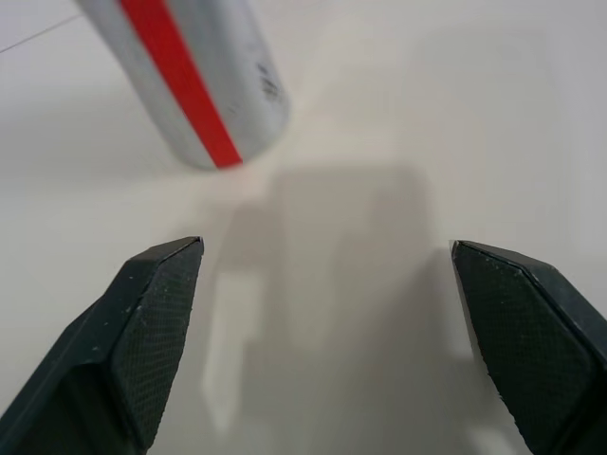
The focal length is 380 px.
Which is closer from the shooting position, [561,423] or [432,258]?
[561,423]

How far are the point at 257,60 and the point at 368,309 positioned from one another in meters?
0.08

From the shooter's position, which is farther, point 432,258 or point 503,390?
point 432,258

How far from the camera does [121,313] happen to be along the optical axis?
63 mm

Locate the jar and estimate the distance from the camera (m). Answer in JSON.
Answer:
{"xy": [190, 76], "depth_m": 0.104}

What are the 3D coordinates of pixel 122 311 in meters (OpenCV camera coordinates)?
(-0.031, 0.014, 0.064)

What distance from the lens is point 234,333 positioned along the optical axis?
0.346ft

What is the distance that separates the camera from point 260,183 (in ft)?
0.43

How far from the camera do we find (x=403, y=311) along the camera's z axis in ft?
0.33

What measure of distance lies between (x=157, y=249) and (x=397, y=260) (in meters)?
0.07

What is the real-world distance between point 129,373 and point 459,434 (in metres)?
0.07

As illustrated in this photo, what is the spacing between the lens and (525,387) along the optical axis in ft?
0.23

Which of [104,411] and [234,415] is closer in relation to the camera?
[104,411]

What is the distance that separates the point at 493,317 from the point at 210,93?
0.10m

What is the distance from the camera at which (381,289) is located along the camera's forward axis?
4.11 inches

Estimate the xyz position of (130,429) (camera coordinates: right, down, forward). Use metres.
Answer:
(-0.030, 0.035, 0.064)

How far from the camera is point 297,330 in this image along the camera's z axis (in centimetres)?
10.3

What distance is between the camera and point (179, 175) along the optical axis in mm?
137
